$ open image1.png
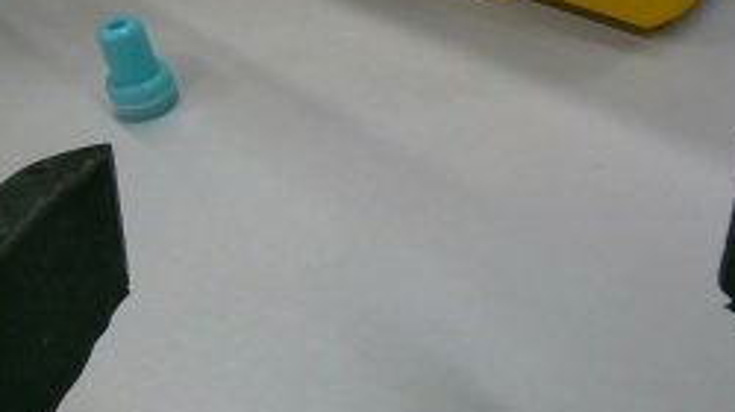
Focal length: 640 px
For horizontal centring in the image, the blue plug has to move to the right.
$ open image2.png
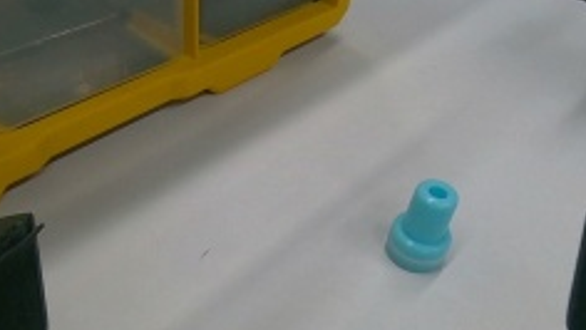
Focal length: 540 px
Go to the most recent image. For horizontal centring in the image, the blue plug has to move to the left.
